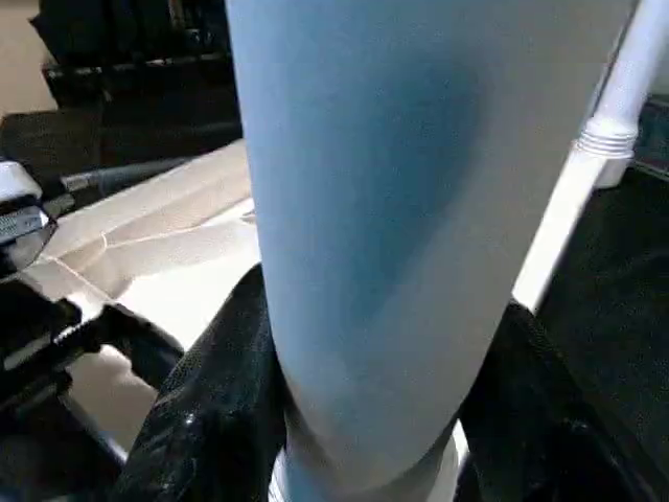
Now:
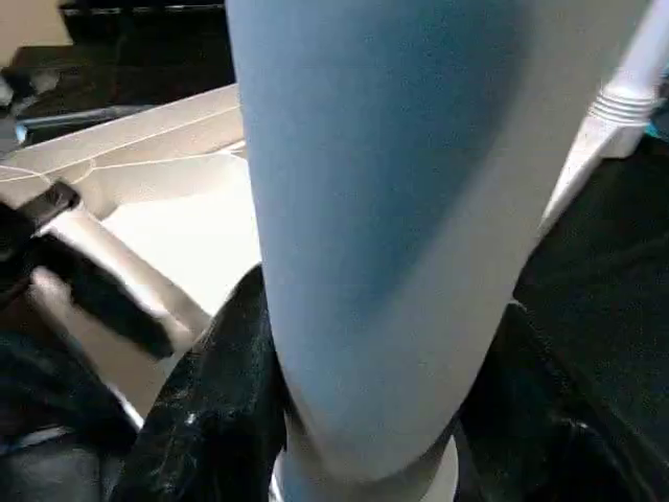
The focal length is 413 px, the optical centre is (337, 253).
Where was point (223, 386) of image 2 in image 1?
on the gripper
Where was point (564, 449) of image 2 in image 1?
on the gripper
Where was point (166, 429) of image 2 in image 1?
on the gripper
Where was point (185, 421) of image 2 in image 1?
on the gripper
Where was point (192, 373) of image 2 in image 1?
on the gripper
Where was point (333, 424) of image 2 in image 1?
moved
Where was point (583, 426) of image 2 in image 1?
on the gripper
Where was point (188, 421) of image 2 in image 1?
on the gripper
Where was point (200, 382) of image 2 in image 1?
on the gripper
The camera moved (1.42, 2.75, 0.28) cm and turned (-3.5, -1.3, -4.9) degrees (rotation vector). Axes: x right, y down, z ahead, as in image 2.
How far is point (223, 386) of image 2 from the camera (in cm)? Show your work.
Match in image 1: it moves with the camera, so can't triangulate
Depth ≈ 6.4 cm
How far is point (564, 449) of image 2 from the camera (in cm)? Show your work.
Match in image 1: it moves with the camera, so can't triangulate
Depth ≈ 6.0 cm
